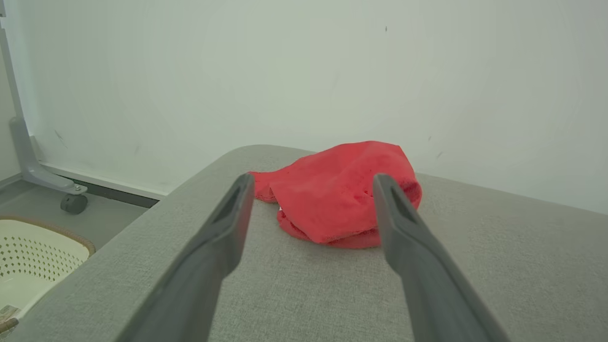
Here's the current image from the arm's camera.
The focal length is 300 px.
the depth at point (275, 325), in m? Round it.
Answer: approximately 0.26 meters
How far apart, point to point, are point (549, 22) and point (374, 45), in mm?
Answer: approximately 321 millimeters
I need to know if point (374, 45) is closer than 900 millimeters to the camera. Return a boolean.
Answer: true
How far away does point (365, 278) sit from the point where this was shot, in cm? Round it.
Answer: approximately 30 centimeters
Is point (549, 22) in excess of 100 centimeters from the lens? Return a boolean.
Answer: false
